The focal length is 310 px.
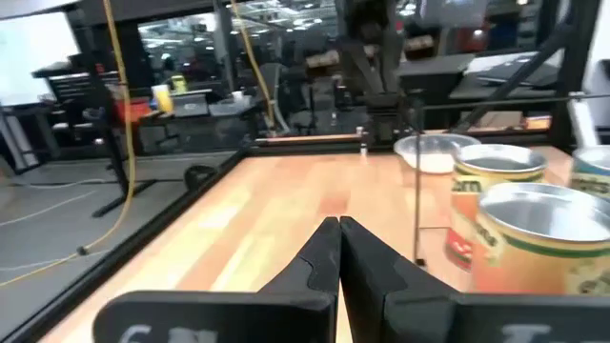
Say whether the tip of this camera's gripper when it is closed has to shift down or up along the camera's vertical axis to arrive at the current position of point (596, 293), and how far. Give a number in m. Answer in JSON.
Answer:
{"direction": "down", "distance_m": 0.043}

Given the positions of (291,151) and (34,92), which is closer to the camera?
(291,151)

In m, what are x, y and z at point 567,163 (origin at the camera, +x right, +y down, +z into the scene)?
(0.488, -0.021, 0.573)

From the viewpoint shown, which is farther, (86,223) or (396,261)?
(86,223)

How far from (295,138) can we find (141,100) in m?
1.925

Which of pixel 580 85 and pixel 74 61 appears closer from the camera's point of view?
pixel 580 85

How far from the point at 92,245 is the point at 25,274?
372 mm

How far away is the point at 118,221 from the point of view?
8.095 feet

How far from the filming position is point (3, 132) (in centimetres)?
361.4

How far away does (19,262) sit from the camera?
204.1 centimetres

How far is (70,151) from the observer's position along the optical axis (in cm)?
388.1

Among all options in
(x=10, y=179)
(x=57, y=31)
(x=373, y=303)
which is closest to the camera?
(x=373, y=303)

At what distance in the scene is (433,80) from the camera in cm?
102.1

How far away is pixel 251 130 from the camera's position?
7.658 feet

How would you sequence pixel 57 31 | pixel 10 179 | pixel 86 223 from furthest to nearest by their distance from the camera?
pixel 10 179 > pixel 57 31 > pixel 86 223

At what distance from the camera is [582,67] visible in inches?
23.14

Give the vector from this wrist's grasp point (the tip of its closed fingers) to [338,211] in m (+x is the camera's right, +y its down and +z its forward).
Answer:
(0.040, 0.040, 0.387)

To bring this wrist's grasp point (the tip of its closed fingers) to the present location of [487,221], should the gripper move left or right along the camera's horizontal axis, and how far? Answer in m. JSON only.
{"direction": "right", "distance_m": 0.093}

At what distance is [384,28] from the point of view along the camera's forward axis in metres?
0.386

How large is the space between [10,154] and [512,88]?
504.5 cm

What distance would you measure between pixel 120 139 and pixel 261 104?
142.7 cm

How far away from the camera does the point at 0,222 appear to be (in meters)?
2.674

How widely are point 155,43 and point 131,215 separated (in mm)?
2138

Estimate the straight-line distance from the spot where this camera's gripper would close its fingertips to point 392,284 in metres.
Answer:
0.049

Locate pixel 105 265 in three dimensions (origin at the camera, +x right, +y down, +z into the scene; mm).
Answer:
(-259, 116, 391)

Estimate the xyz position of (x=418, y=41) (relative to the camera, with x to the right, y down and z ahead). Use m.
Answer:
(0.147, -0.177, 0.407)

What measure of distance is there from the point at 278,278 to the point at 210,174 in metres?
0.640
